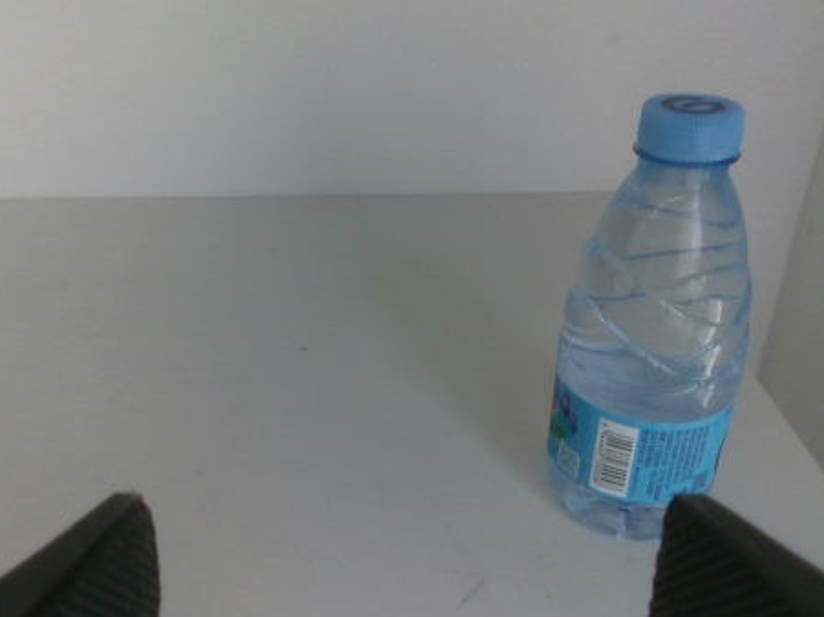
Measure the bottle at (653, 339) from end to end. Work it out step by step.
Physical size ≈ 16.3 cm
Edges: (629, 538), (684, 94)
Size in pixels = √((684 - 629)² + (538 - 94)²) = 447 px
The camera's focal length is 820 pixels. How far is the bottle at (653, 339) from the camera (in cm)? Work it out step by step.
Depth = focal length × physical size / size in pixels = 820 × 16.3 / 447 = 29.9 cm
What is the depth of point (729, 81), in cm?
58.3
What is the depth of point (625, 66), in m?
0.58
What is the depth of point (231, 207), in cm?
63.4
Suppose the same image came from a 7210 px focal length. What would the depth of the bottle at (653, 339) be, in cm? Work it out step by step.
Depth = focal length × physical size / size in pixels = 7210 × 16.3 / 447 = 262.9 cm
